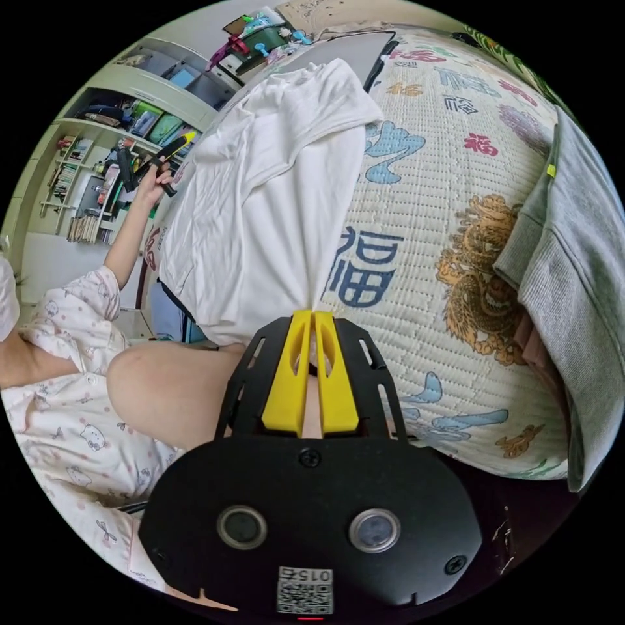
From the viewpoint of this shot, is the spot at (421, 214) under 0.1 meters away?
Nope.
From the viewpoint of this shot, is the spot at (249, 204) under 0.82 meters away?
Yep.
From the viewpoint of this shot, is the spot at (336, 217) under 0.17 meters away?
Nope.
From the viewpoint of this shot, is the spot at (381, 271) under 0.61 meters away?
Yep.
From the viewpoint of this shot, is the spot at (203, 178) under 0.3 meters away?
Nope.
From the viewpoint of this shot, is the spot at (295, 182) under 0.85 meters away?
Yep.
